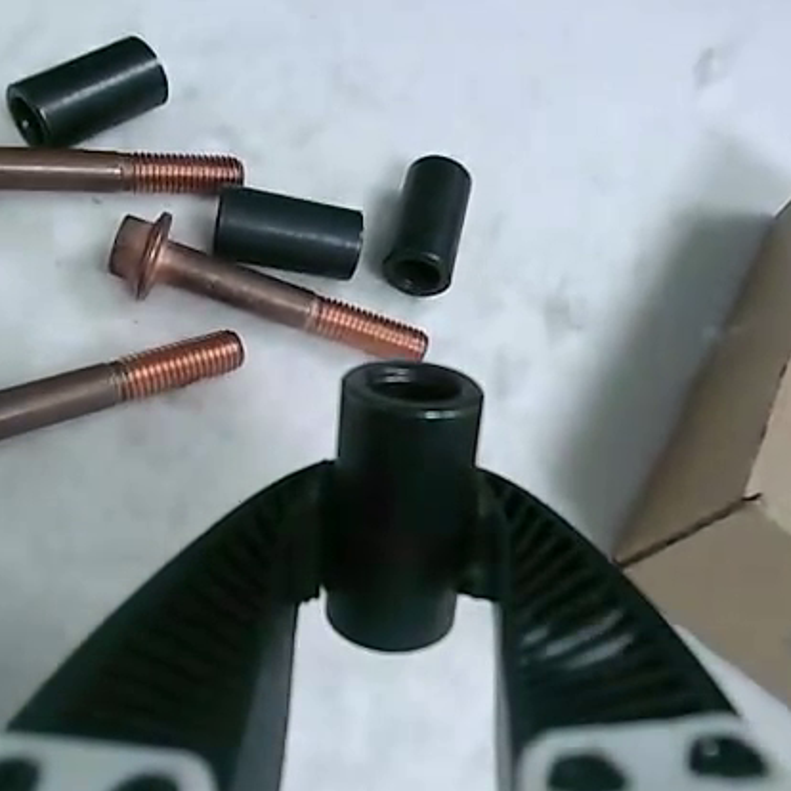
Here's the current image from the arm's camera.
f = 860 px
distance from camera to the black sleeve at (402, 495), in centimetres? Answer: 11.5 centimetres
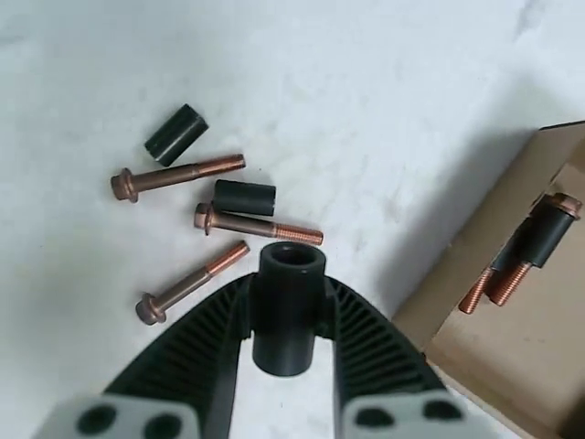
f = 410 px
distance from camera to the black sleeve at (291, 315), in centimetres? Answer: 12.1 centimetres
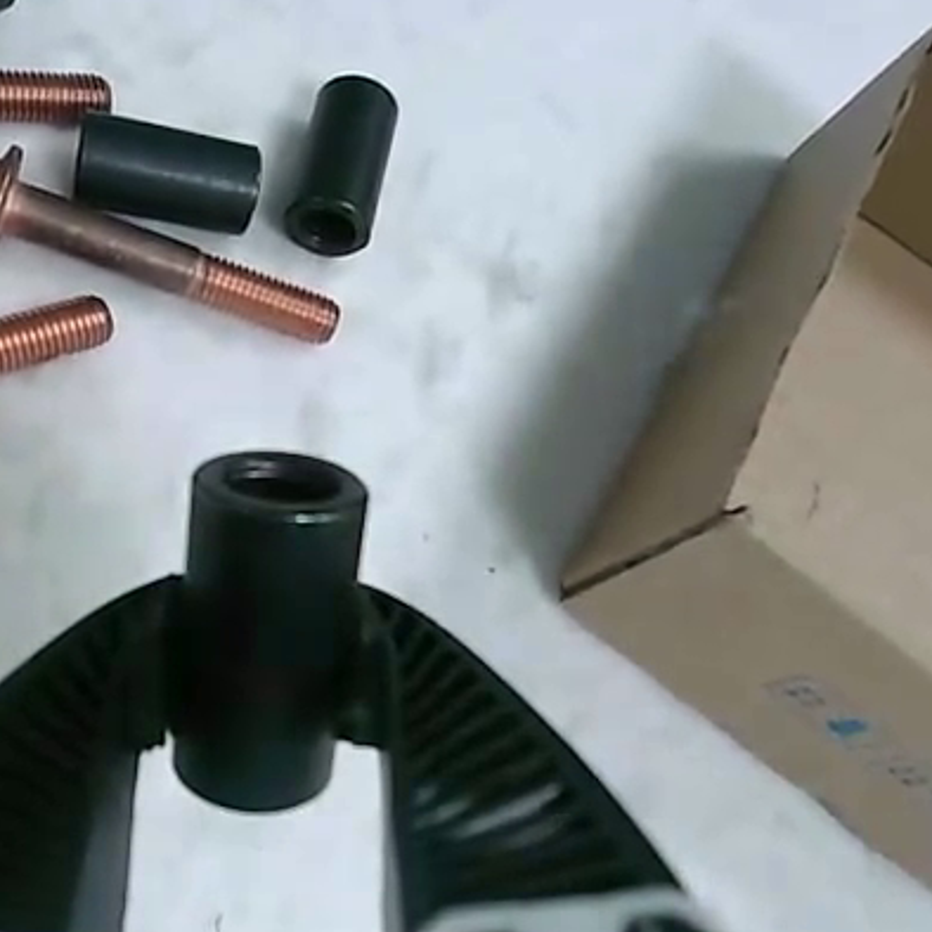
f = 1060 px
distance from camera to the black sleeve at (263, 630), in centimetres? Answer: 11.5 centimetres
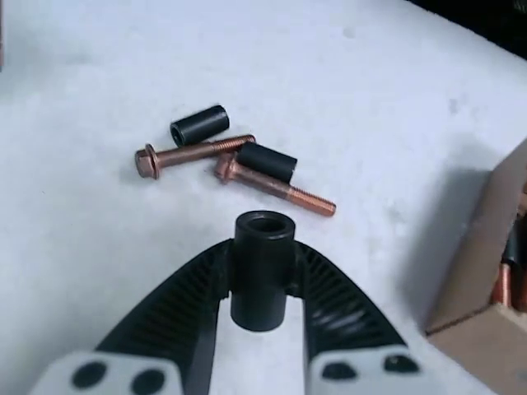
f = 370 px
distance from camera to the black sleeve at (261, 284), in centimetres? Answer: 11.9 centimetres
